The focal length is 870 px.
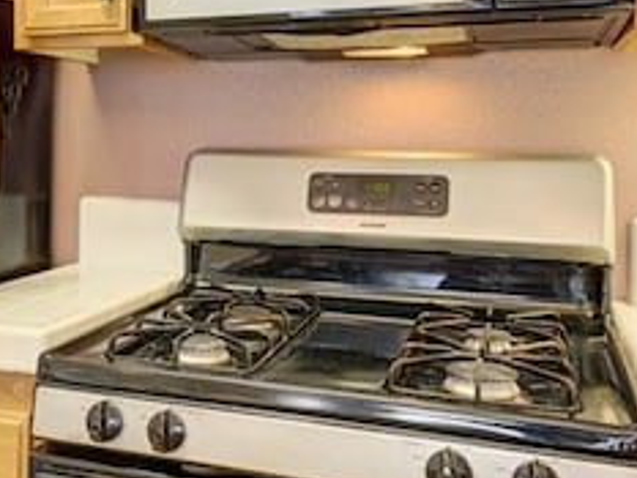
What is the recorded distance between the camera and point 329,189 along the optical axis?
171 centimetres

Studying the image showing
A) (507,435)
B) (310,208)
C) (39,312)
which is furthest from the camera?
(310,208)

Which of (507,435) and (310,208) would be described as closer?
(507,435)

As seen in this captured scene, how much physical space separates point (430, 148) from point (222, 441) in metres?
0.80

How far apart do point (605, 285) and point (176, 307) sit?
2.45 feet

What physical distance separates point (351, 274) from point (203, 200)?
33 centimetres

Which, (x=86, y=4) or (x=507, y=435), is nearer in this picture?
(x=507, y=435)

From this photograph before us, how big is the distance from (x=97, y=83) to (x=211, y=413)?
3.24 feet

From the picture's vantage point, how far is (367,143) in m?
1.77

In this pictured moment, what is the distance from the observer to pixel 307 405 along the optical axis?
45.1 inches

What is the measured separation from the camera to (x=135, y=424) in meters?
1.19

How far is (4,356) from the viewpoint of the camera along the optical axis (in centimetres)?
127

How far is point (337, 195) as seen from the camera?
171 cm

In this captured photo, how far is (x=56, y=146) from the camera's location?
1915mm

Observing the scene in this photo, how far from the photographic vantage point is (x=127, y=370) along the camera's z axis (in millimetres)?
1220

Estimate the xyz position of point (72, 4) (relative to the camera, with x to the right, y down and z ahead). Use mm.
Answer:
(-433, -414, 1460)

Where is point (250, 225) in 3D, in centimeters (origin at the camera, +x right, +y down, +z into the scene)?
(-14, -3, 174)

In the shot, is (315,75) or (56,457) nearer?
(56,457)

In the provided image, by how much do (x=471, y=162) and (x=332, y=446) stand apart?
27.7 inches

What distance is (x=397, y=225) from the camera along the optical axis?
5.49ft

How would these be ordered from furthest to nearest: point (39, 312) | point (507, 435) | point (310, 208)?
point (310, 208), point (39, 312), point (507, 435)

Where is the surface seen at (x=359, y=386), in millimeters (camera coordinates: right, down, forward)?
(46, 190, 1195)

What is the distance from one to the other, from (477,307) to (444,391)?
19.2 inches
